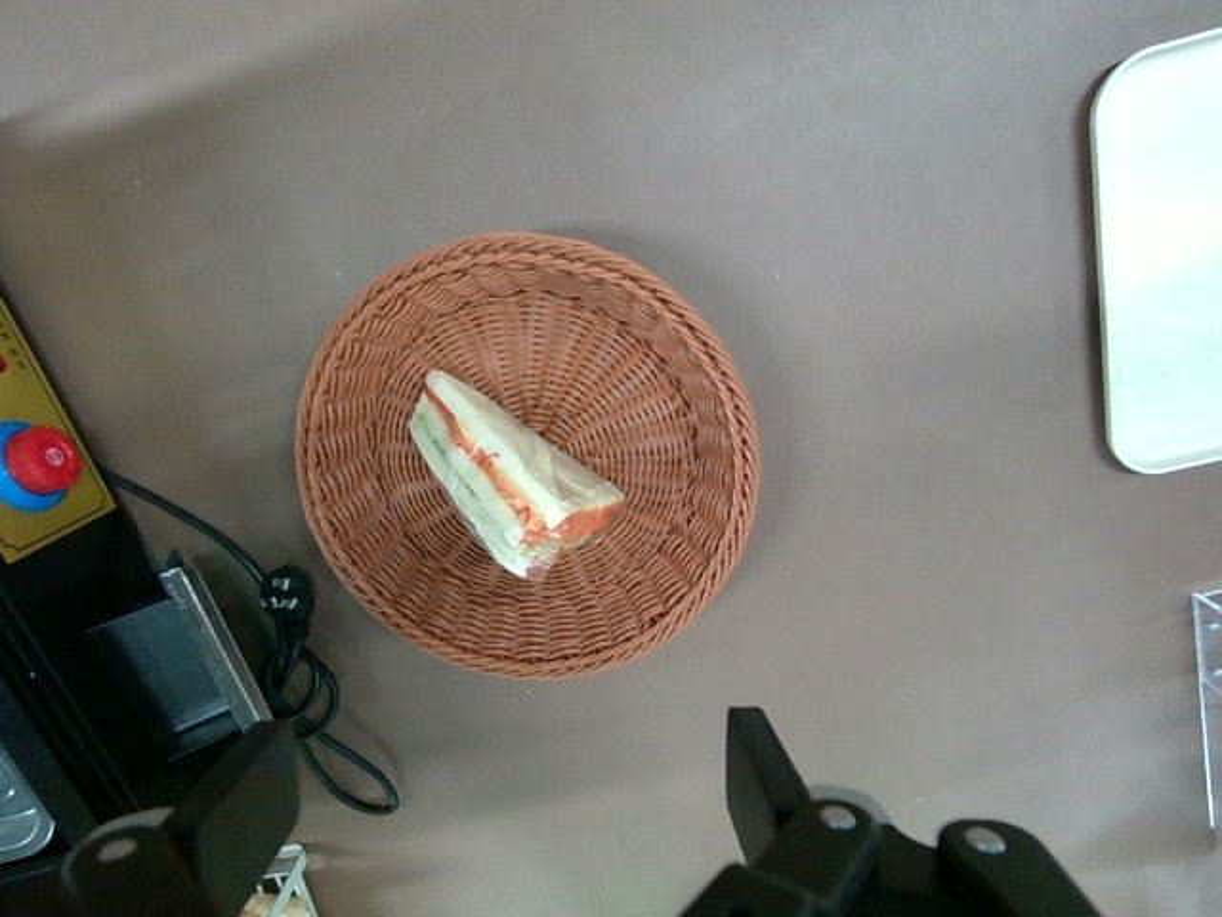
[request] The round reddish-brown wicker basket at (384, 554) — how wide is it in reality?
A) 115.5 centimetres
B) 29.1 centimetres
C) 57.9 centimetres
[reply] B) 29.1 centimetres
[request] The sandwich at (512, 476) width?
A) 14.1 centimetres
B) 7.1 centimetres
[reply] B) 7.1 centimetres
